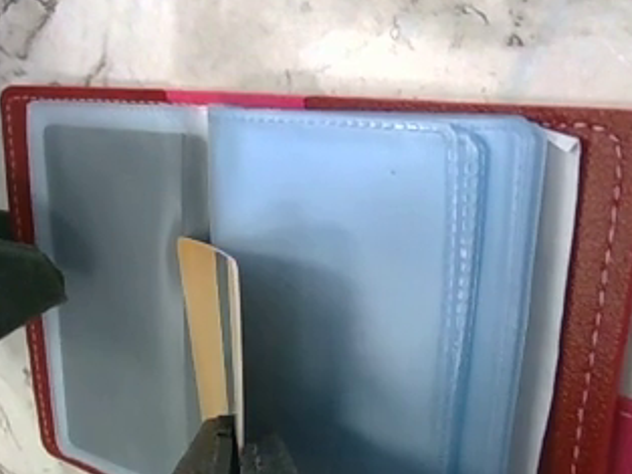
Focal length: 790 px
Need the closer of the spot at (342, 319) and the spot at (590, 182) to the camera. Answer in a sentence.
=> The spot at (342, 319) and the spot at (590, 182) differ in depth, and the closer of them is the spot at (590, 182).
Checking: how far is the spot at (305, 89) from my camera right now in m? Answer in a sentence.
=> From where the picture was taken, the spot at (305, 89) is about 0.149m away.
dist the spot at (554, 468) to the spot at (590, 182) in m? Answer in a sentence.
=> distance from the spot at (554, 468) to the spot at (590, 182) is roughly 0.044m
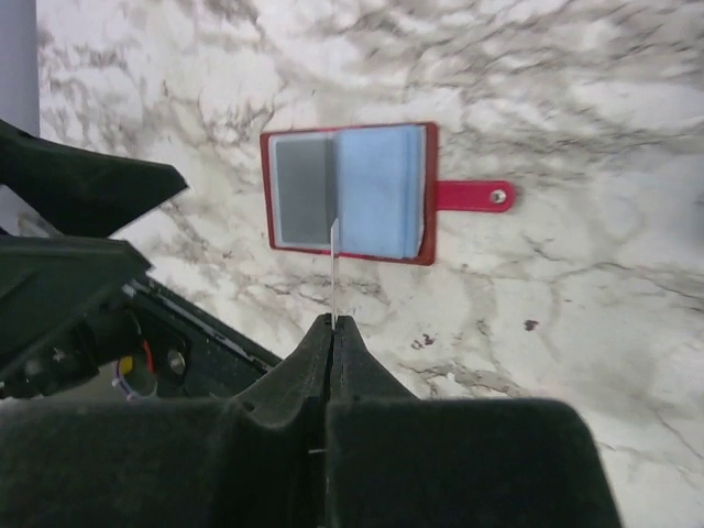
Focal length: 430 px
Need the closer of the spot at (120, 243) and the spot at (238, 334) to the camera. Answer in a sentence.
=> The spot at (120, 243) and the spot at (238, 334) differ in depth, and the closer of them is the spot at (120, 243).
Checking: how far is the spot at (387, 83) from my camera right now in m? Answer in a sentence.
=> From where the picture was taken, the spot at (387, 83) is about 0.315m away.
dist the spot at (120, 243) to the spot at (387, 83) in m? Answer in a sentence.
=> distance from the spot at (120, 243) to the spot at (387, 83) is roughly 0.229m
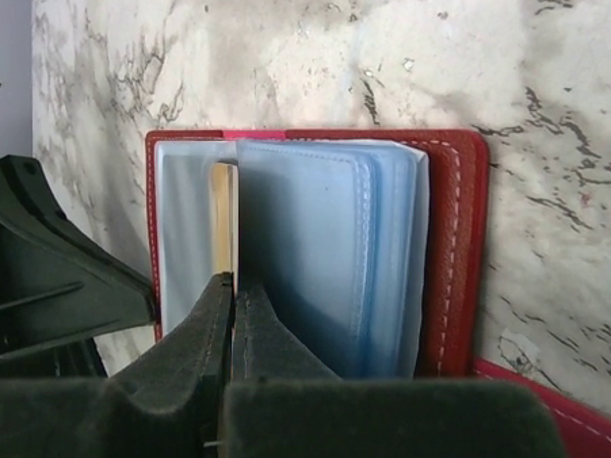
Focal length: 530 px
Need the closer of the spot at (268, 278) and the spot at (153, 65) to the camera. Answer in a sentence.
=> The spot at (268, 278) and the spot at (153, 65) differ in depth, and the closer of them is the spot at (268, 278).
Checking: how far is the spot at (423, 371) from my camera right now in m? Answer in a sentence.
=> From where the picture was taken, the spot at (423, 371) is about 0.108m away.
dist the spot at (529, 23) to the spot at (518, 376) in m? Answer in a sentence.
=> distance from the spot at (529, 23) to the spot at (518, 376) is roughly 0.058m
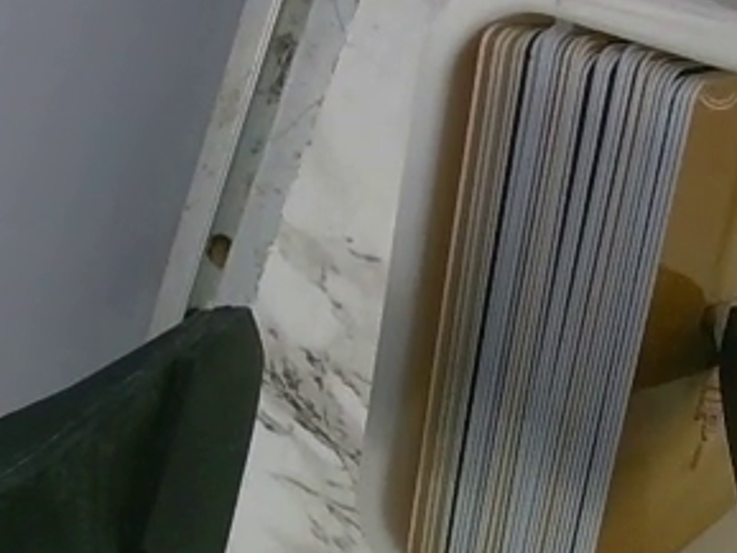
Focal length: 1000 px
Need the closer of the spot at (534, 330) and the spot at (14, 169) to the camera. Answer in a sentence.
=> The spot at (534, 330) and the spot at (14, 169) differ in depth, and the closer of them is the spot at (534, 330).
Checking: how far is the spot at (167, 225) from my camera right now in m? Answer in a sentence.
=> From where the picture was taken, the spot at (167, 225) is about 0.298m away.
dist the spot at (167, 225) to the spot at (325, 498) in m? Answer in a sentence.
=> distance from the spot at (167, 225) to the spot at (325, 498) is roughly 0.094m
